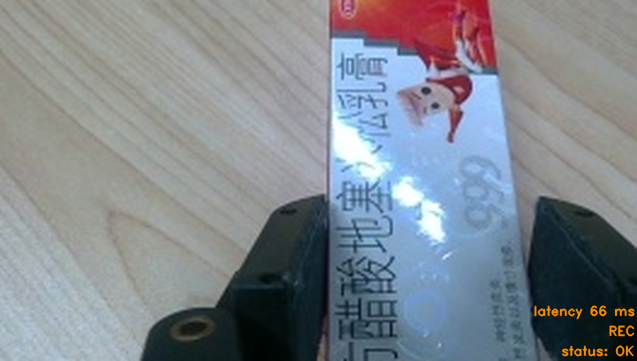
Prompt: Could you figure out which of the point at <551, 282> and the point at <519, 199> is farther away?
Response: Checking the point at <551, 282> against the point at <519, 199>, the farther from the camera turns out to be the point at <519, 199>.

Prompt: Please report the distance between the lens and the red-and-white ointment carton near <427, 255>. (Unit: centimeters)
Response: From the lens, the red-and-white ointment carton near <427, 255> is about 8.5 centimeters away.

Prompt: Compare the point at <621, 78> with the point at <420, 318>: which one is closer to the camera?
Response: Of the two, the point at <621, 78> and the point at <420, 318>, the one nearest the camera is the point at <420, 318>.

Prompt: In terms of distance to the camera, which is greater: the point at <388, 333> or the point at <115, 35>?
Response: Of the point at <388, 333> and the point at <115, 35>, the one farther from the camera is the point at <115, 35>.

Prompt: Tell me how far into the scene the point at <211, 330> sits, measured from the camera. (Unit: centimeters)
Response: The estimated depth of the point at <211, 330> from the camera is 6.8 centimeters.

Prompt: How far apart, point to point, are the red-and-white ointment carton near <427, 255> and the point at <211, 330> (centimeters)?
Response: In the real scene, the red-and-white ointment carton near <427, 255> and the point at <211, 330> are separated by 3.7 centimeters, point to point.

